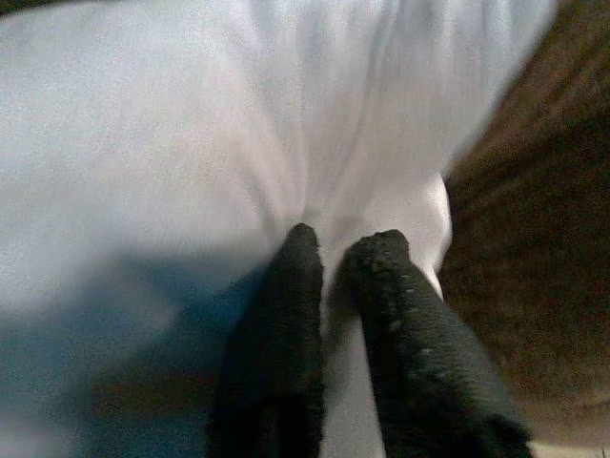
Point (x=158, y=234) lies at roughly 2.9 inches from the camera.
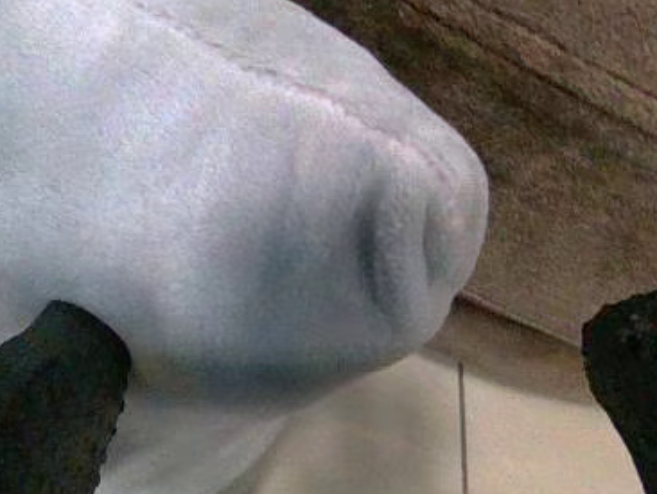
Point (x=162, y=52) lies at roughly 3.4 inches from the camera.
